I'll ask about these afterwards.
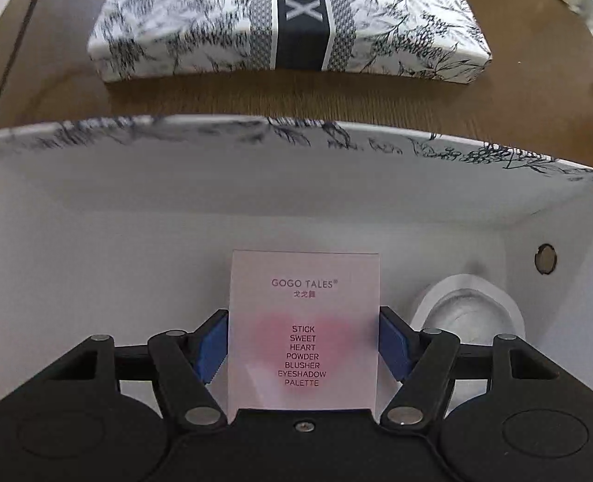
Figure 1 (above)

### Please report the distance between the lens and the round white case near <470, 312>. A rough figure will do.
17 cm

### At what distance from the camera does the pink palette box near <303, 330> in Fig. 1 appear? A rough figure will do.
13 cm

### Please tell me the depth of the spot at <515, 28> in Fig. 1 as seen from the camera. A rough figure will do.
26 cm

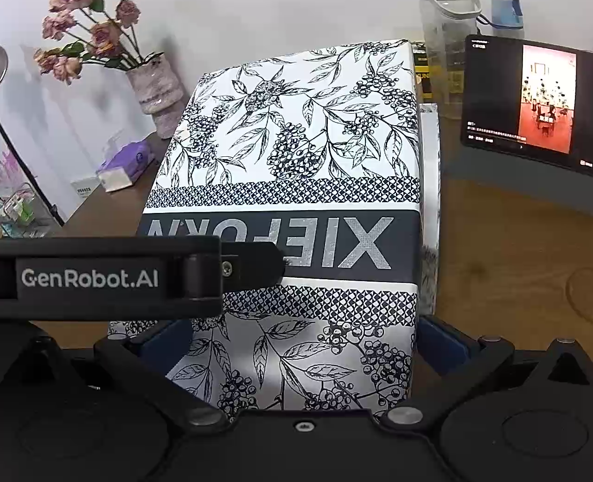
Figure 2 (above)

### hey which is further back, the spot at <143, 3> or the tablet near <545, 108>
the spot at <143, 3>

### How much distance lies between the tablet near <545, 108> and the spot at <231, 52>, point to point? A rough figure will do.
72 cm

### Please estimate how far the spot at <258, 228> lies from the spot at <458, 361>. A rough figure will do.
10 cm

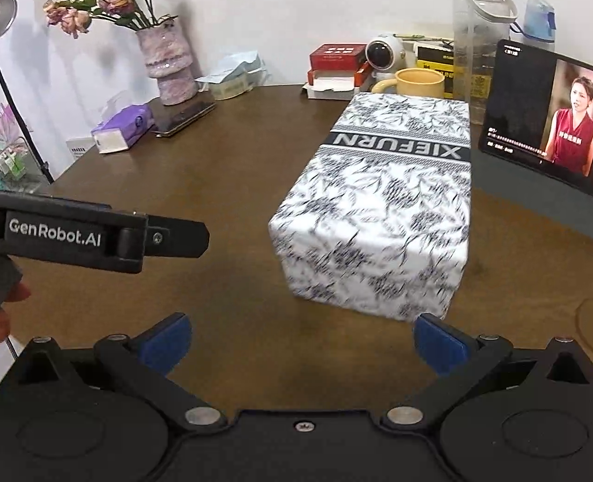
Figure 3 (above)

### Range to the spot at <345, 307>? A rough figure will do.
32 cm

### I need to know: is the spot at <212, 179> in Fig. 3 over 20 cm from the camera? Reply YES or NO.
YES

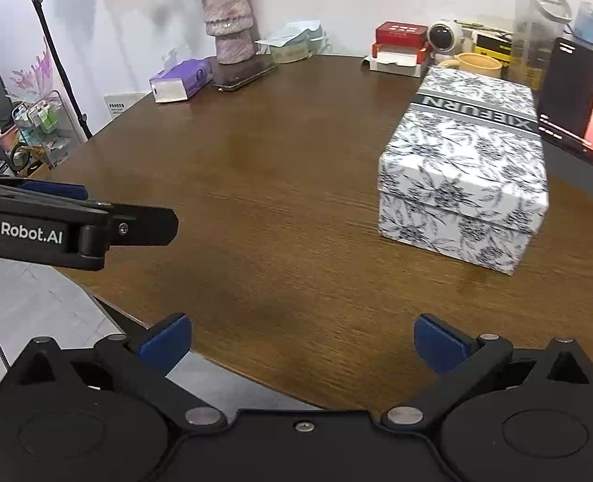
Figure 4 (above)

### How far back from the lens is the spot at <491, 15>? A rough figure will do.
55 cm

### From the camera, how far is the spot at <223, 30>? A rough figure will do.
75 cm

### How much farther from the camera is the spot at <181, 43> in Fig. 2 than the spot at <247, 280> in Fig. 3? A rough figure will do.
41 cm

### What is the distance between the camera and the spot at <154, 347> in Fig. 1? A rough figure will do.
8 cm

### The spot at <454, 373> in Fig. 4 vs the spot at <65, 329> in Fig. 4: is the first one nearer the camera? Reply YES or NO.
YES

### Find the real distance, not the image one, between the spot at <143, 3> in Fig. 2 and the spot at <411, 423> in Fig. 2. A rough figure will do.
103 cm

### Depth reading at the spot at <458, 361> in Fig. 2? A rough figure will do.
9 cm

